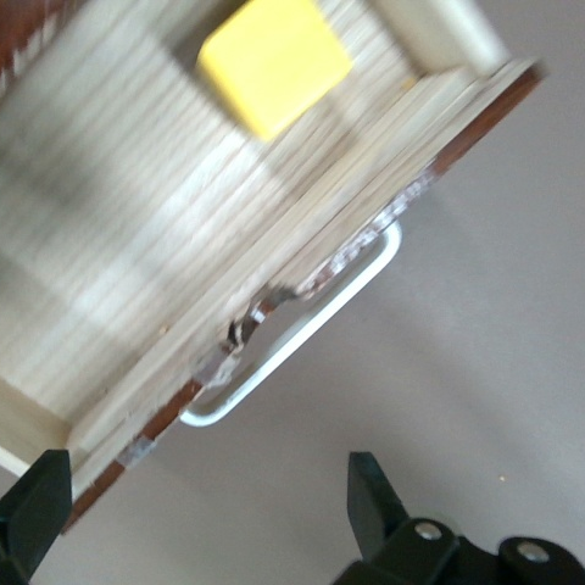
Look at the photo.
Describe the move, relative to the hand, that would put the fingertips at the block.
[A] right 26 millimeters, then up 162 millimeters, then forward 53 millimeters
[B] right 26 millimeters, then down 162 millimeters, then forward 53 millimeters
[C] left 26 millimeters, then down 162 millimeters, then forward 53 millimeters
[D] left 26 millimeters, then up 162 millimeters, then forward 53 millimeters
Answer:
[A]
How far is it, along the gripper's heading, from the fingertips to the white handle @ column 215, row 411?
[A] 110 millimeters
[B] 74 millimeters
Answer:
[A]
